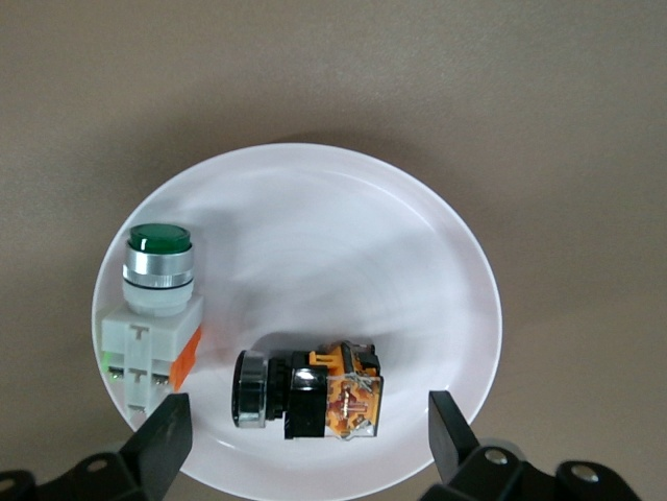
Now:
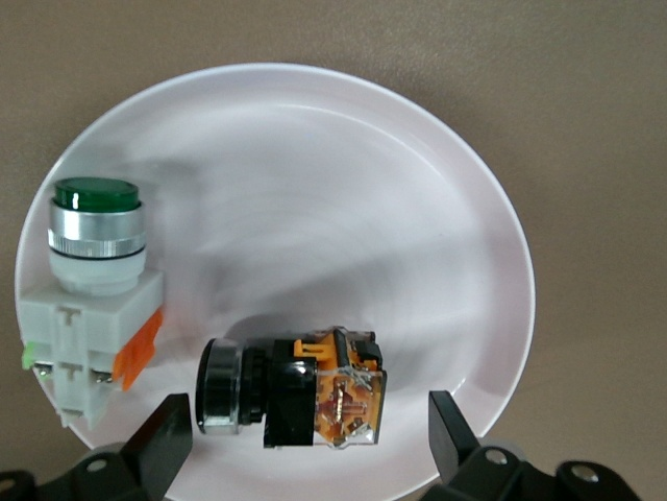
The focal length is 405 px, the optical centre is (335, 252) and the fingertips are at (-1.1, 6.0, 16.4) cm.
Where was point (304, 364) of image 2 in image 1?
[317, 371]
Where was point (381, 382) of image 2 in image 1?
[379, 385]
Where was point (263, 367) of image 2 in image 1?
[284, 373]
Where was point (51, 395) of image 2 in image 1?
[115, 394]
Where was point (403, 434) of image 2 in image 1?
[399, 429]
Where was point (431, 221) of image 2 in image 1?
[413, 250]
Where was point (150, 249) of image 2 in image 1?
[196, 279]
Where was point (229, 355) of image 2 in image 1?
[258, 363]
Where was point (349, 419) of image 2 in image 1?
[354, 415]
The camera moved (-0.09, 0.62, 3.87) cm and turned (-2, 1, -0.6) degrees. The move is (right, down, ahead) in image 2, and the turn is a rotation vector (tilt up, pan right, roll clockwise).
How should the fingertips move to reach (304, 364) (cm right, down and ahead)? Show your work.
Same point in image 1: (317, 371)
Lens distortion: small
Without the rotation = (317, 371) rotated by (2, -1, 0.6) degrees = (309, 356)
Shift in y = 356 − 364 = -8 px, too small to triangulate
Depth ≈ 14.9 cm
Right of the camera = (x − centre x) × depth ÷ focal length = (304 − 335) × 14.9 ÷ 405 = -1.1 cm
Down from the camera = (y − centre y) × depth ÷ focal length = (364 − 252) × 14.9 ÷ 405 = 4.1 cm
Offset = (right, down, depth) − fingertips = (-1.1, 4.1, 14.9) − (-1.1, 6.0, 16.4) = (0.0, -1.9, -1.5) cm
Between the fingers? no
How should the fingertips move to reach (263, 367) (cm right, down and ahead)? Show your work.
Same point in image 1: (284, 373)
Lens distortion: small
Without the rotation = (284, 373) rotated by (2, -1, 0.6) degrees = (276, 357)
Shift in x = 276 − 263 = 13 px
Pixels from centre = 276 − 335 = -59 px
Depth = (focal length × move right − pixels from centre × move ahead) ÷ shift = (405 × (-0.09) − (-59) × 3.87) ÷ 13 = (-36.45 − (-228.33)) ÷ 13 = 191.88 ÷ 13 = 14.8 cm
Right of the camera = (x − centre x) × depth ÷ focal length = (263 − 335) × 14.8 ÷ 405 = -2.6 cm
Down from the camera = (y − centre y) × depth ÷ focal length = (367 − 252) × 14.8 ÷ 405 = 4.2 cm
Offset = (right, down, depth) − fingertips = (-2.6, 4.2, 14.8) − (-1.1, 6.0, 16.4) = (-1.5, -1.8, -1.6) cm
Between the fingers? no
